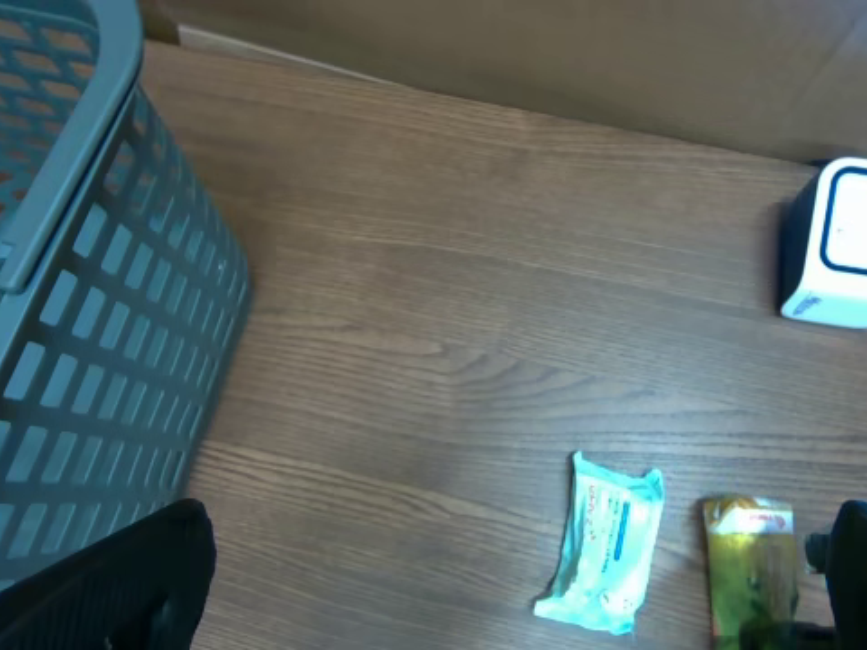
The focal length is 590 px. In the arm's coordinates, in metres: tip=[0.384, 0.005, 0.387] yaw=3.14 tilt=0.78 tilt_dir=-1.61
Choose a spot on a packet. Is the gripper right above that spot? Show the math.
Packet: pixel (593, 598)
Where the gripper would land: (488, 525)
Offset right in the picture: about 0.078 m
Offset up in the picture: about -0.051 m
Picture right, in the arm's axes = (cos(yaw), sin(yaw)) = (cos(3.14), sin(3.14)) = (-1.000, 0.002)
Picture up, in the arm's axes = (-sin(yaw), cos(yaw)) = (-0.002, -1.000)
Move = offset right * picture right + offset up * picture up = 0.078 * (-1.000, 0.002) + (-0.051) * (-0.002, -1.000) = (-0.078, 0.051) m
Goal = tip + move = (0.384, 0.005) + (-0.078, 0.051) = (0.306, 0.056) m
Length of the move = sqrt((-0.078)^2 + 0.051^2) = 0.093 m
Lined up (within 0.02 m)? 0.093 >= 0.02, so no
